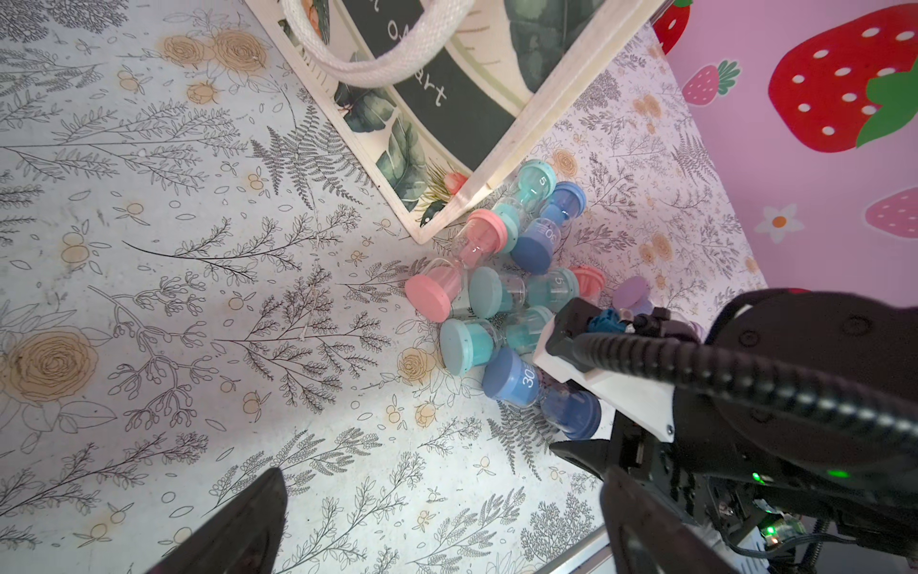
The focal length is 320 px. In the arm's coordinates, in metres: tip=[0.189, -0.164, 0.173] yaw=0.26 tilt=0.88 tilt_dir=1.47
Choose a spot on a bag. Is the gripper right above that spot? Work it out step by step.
Bag: pixel (441, 132)
Spot straight below the gripper: (361, 442)
Error right in the image ≈ 0.028 m
Error up in the image ≈ 0.202 m
Image right, in the arm's axes = (cos(yaw), sin(yaw)) = (cos(0.26), sin(0.26)) = (0.966, 0.257)
Image up, in the arm's axes = (-sin(yaw), cos(yaw)) = (-0.257, 0.966)
Move = error right · image right + error up · image up = 0.028 · (0.966, 0.257) + 0.202 · (-0.257, 0.966) = (-0.025, 0.202) m
Target = tip + move = (0.189, -0.164) + (-0.025, 0.202) = (0.164, 0.038) m
Distance to move = √((-0.025)² + 0.202²) = 0.204 m
Lined up (within 0.02 m)? 0.204 ≥ 0.02, so no
